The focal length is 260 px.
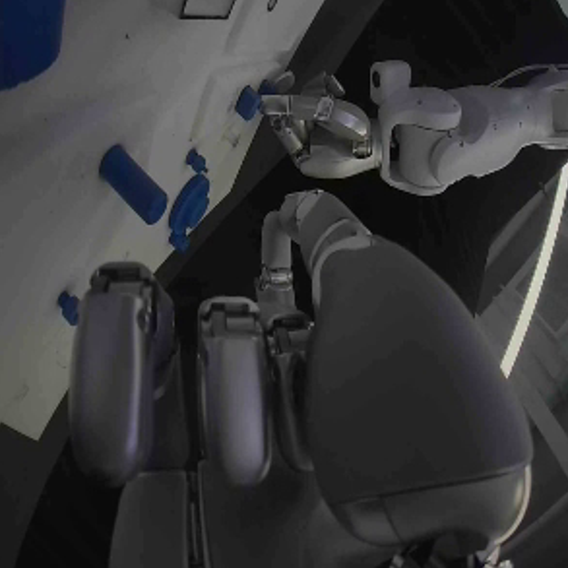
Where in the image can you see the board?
(47, 220)

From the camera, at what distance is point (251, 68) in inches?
8.26

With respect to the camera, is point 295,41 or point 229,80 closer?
point 229,80

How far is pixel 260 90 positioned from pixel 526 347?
8.778ft

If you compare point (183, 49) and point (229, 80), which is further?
point (229, 80)

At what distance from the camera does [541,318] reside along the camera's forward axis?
5.192 feet

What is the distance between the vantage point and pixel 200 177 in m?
0.27

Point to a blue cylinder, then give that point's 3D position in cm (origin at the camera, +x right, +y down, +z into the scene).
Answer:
(134,183), at (-7.7, -3.9, 11.9)

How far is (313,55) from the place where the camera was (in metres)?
0.36

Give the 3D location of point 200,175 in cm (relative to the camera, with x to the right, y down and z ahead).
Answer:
(-9.4, -9.5, 27.6)

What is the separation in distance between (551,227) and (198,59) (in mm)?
2469

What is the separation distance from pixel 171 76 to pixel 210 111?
62mm

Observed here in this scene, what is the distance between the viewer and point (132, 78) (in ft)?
0.37

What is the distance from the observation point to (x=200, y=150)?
9.66 inches

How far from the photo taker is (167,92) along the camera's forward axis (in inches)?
5.81

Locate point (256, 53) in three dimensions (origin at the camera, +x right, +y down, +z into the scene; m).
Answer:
(-0.031, -0.166, 0.203)

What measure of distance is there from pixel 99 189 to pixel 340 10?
38.9 centimetres

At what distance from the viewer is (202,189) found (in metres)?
0.28

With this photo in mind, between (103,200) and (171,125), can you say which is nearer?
(103,200)
